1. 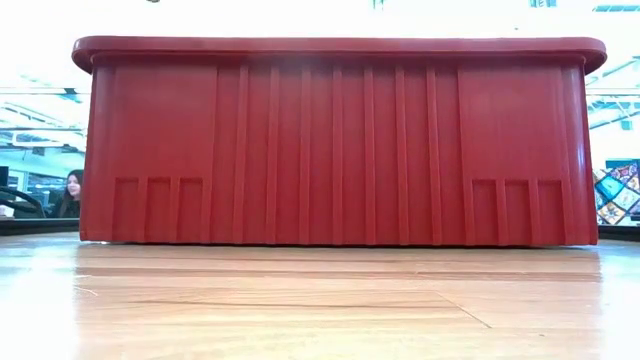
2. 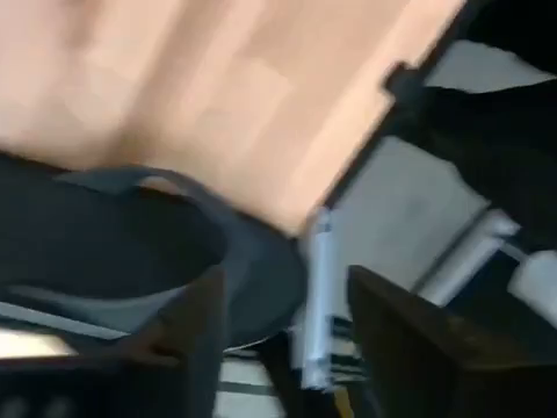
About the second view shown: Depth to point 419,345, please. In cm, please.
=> 6.9
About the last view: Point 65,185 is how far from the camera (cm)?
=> 21.4
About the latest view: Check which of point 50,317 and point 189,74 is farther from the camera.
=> point 189,74
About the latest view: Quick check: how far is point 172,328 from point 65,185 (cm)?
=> 18.6
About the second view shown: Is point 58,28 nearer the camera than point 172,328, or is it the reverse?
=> point 172,328
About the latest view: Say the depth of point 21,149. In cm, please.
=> 21.0
